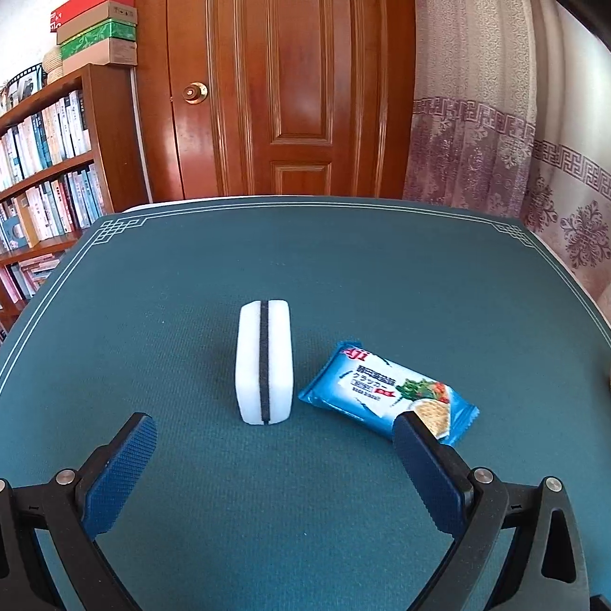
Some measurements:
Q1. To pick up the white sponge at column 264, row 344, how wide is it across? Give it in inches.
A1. 1.1

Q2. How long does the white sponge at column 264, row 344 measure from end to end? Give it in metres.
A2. 0.071

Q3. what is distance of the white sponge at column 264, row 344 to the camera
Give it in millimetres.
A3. 148

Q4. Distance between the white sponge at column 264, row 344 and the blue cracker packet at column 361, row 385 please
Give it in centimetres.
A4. 6.0

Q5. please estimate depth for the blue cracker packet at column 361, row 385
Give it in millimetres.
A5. 157

